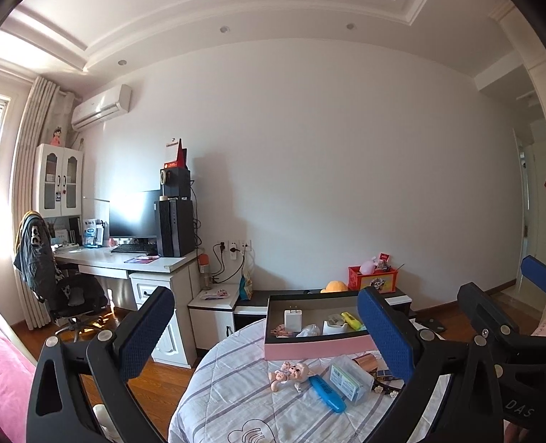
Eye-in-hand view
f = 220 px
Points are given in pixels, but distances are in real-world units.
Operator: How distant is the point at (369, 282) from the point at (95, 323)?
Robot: 2.37 metres
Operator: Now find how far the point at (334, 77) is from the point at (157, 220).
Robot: 1.76 metres
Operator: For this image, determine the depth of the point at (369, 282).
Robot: 1.38 metres
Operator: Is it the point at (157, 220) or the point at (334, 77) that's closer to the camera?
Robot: the point at (157, 220)
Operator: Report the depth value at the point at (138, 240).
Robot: 1.55 metres
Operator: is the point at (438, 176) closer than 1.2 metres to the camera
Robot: no
